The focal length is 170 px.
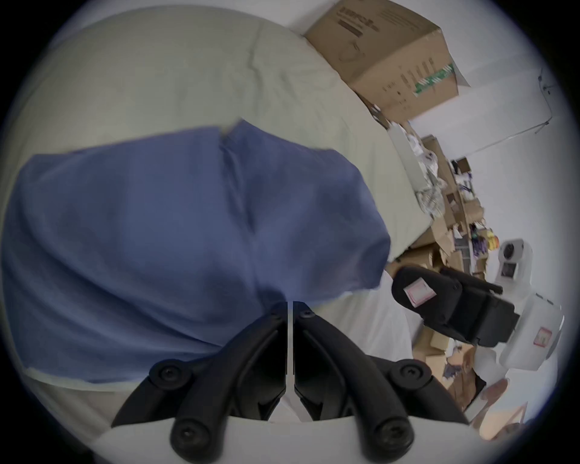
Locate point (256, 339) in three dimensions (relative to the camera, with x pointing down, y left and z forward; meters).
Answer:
(0.047, 0.015, 0.066)

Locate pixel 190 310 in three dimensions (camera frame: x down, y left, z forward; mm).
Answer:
(55, 71, 102)

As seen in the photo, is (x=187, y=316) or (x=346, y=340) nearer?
(x=346, y=340)

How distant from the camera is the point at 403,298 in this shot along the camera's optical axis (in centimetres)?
11.2

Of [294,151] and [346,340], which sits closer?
[346,340]

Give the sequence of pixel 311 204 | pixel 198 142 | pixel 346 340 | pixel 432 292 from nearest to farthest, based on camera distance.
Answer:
pixel 346 340
pixel 432 292
pixel 198 142
pixel 311 204

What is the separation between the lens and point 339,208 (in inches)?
7.09

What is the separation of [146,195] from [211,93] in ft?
0.463

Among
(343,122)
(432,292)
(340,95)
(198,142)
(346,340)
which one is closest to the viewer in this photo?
(346,340)

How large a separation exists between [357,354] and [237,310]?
0.097 metres

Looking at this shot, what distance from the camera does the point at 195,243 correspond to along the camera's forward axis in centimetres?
11.2

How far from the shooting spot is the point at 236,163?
0.465 ft

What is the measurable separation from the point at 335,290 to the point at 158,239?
16.6 cm

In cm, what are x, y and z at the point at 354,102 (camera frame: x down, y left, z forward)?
(-40.5, -19.9, 41.1)

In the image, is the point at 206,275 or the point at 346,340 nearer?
the point at 346,340

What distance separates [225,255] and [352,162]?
0.825 ft

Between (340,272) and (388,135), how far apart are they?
65.6cm

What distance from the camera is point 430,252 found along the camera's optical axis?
0.912m

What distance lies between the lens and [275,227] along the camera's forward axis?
152mm

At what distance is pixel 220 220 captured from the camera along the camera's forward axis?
0.414 ft

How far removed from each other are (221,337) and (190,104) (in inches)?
8.49

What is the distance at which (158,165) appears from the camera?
99mm

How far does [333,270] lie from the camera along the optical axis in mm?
173
